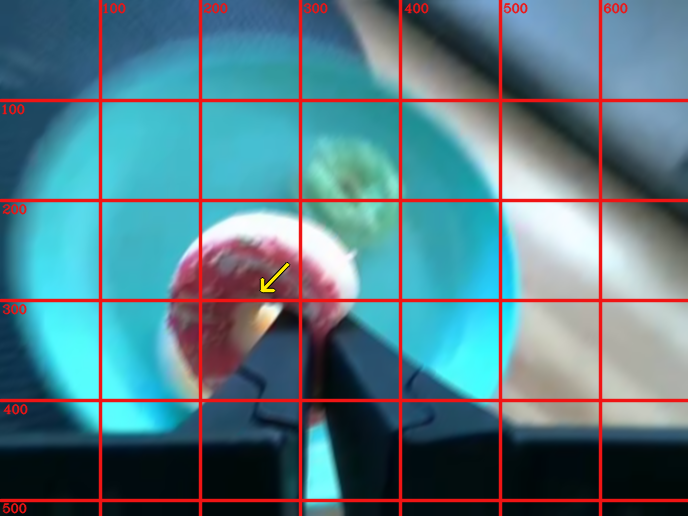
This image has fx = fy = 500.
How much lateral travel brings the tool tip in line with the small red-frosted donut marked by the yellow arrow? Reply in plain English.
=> Roughly 0.012 meters left for the small red-frosted donut marked by the yellow arrow.
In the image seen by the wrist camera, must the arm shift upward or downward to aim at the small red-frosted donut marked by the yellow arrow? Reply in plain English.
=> Should be up.
